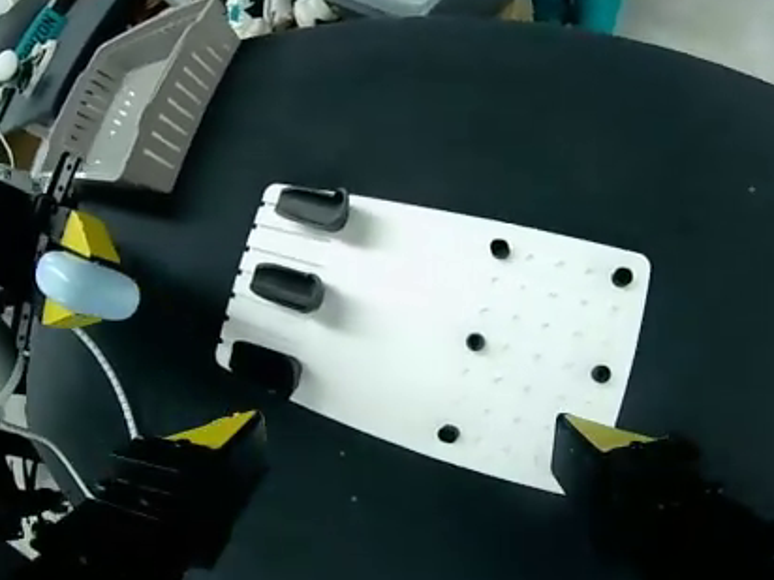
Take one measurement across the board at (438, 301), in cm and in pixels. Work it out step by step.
Physical size ≈ 16.0 cm
Endpoints: (399, 445), (462, 214)
Apparent size = √((462 − 399)² + (445 − 214)²) = 239 px
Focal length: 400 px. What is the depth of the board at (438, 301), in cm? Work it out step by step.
Distance = focal length × physical size ÷ apparent size = 400 × 16.0 ÷ 239 = 26.8 cm
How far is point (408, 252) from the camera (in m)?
0.268
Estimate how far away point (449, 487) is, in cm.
23.3
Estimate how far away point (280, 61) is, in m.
0.365
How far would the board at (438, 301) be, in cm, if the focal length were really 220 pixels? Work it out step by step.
Distance = focal length × physical size ÷ apparent size = 220 × 16.0 ÷ 239 = 14.7 cm
